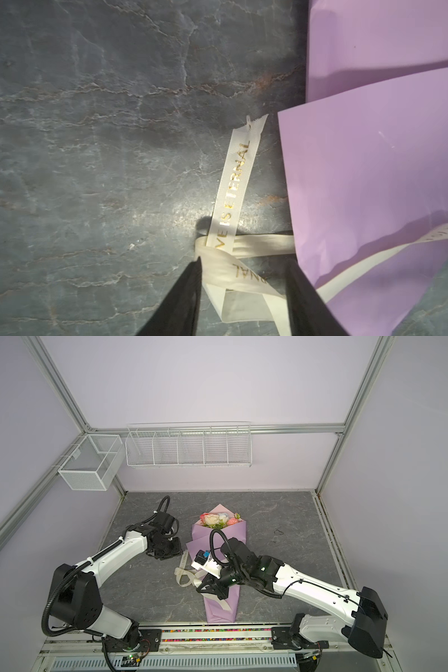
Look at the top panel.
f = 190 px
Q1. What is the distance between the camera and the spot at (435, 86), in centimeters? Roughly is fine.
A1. 12 centimeters

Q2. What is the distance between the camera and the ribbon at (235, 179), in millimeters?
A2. 171 millimeters

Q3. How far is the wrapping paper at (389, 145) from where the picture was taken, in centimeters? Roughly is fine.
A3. 14 centimeters

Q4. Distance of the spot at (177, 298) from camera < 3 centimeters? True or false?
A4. False

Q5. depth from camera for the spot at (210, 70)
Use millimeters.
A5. 145 millimeters

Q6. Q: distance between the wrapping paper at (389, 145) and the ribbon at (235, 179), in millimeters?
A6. 126 millimeters

